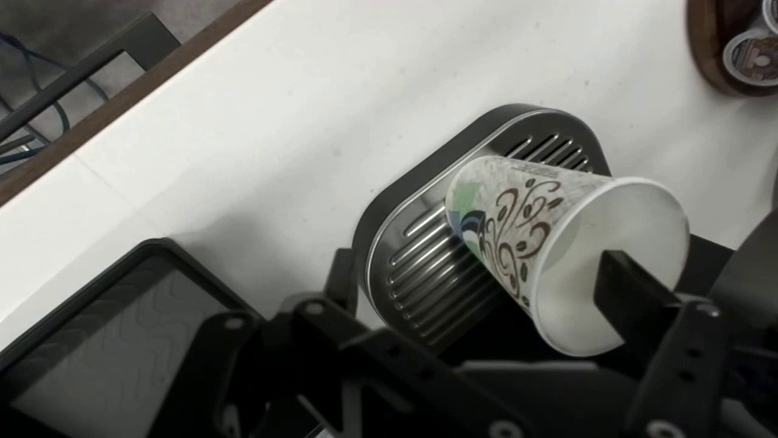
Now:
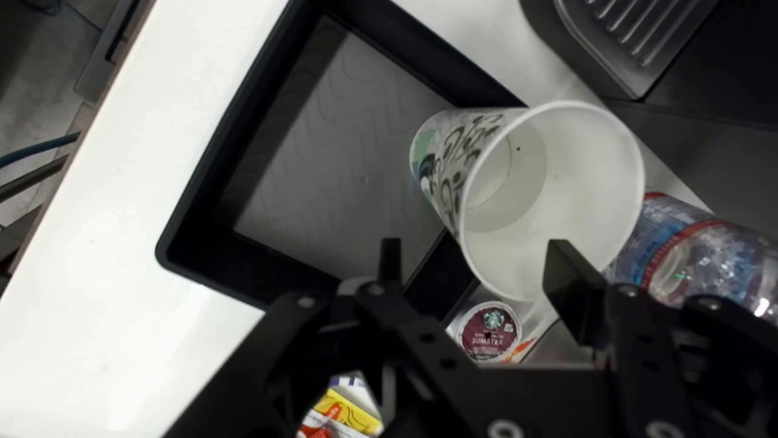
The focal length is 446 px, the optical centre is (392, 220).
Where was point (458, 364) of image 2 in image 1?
on the gripper
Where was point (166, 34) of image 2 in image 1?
[2, 229]
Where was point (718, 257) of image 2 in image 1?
out of view
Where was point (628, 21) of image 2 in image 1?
[422, 314]
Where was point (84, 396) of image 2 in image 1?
out of view
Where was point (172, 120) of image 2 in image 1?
out of view
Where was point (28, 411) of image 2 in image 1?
out of view
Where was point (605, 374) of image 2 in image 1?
on the gripper
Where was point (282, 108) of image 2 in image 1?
[106, 308]
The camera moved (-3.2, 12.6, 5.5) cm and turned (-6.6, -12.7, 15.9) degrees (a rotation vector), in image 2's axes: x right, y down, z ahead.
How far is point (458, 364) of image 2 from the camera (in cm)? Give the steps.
In image 1: it moves with the camera, so can't triangulate
Estimated depth ≈ 8.8 cm
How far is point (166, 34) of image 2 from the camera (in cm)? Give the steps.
In image 1: (2, 229)
Lens distortion: small
With the camera's turn undone = (2, 229) rotated by (6.6, 12.7, -15.9) degrees = (159, 259)
Shift in y = 259 − 34 = 225 px
Pixels from centre = 259 − 220 = 39 px
Depth = (focal length × move down − pixels from centre × move ahead) / shift = (446 × 12.6 − 39 × 5.5) / 225 = (5619.6 − 214.5) / 225 = 5405.1 / 225 = 24.0 cm
